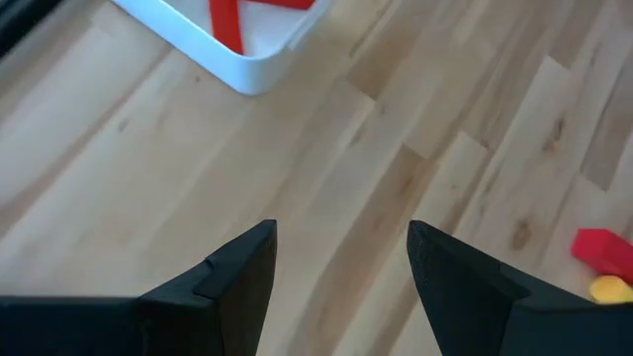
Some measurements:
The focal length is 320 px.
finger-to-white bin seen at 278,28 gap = 26 centimetres.
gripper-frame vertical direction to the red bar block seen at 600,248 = Down.
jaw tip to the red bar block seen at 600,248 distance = 32 centimetres.
